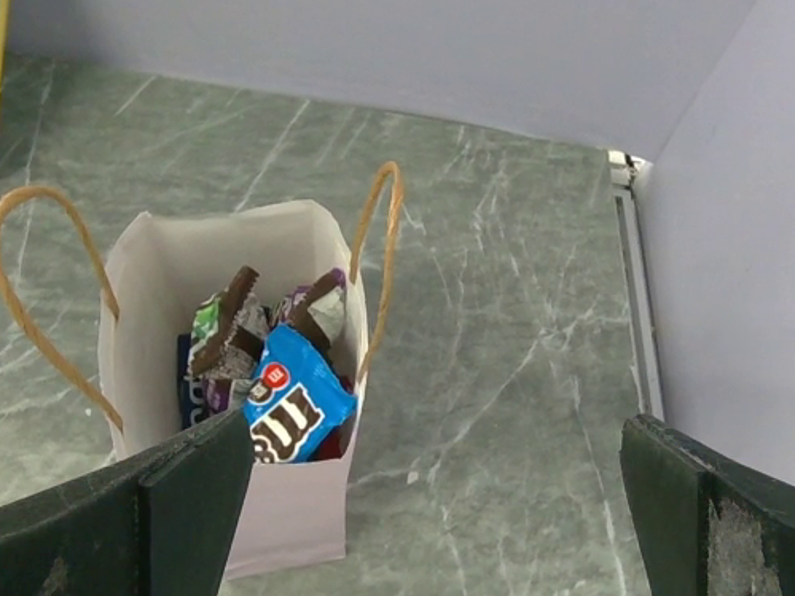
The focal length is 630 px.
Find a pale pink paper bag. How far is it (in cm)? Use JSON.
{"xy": [166, 263], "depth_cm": 32.7}
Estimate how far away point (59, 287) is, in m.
0.493
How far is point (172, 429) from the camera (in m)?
0.343
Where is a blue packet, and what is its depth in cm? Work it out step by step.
Position in the image: (297, 403)
Edge pixels: (254, 373), (322, 441)
Size in the image = √((322 - 254)² + (441 - 373)²) = 96 px
Physical size ≈ 4.8 cm
Depth = focal length × physical size / size in the image = 630 × 4.8 / 96 = 31.5 cm
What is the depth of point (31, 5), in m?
0.564
